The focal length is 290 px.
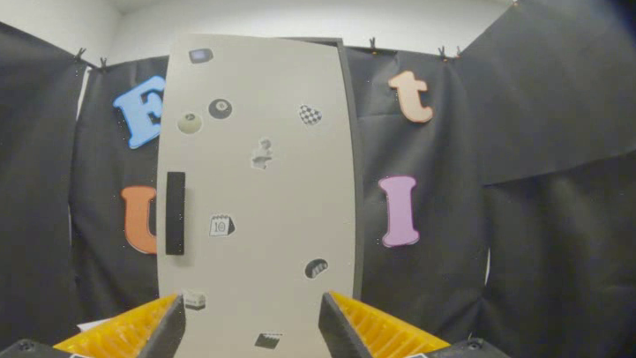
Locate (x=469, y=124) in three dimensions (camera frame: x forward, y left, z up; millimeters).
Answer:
(1223, -739, 294)

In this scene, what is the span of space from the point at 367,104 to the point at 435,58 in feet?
1.84

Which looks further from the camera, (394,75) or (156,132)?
(394,75)

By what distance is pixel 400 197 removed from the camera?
1.19 meters

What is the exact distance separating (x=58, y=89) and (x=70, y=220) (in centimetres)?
69.3

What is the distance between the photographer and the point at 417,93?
50.11 inches

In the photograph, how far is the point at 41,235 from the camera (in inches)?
27.67

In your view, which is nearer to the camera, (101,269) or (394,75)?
(101,269)

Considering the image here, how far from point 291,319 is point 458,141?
3.888 ft

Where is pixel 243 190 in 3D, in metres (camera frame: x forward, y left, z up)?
(0.398, 0.104, -0.019)

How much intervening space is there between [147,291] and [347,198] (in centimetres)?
92.3

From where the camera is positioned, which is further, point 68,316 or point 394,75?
point 394,75

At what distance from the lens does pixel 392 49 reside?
133.5cm

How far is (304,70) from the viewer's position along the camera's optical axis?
45.9cm

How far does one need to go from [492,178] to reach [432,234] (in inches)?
15.20

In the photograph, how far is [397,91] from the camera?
4.169ft

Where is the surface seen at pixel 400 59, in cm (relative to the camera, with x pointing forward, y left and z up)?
(131.5, -45.4, 68.2)

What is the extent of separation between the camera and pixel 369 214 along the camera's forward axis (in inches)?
45.92

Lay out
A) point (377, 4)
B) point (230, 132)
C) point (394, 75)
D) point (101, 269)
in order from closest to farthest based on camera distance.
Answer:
1. point (230, 132)
2. point (101, 269)
3. point (394, 75)
4. point (377, 4)

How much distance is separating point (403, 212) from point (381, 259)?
0.775 ft

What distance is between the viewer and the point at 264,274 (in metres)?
0.39

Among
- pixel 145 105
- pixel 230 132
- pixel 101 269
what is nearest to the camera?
pixel 230 132

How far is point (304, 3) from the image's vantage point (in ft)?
5.30
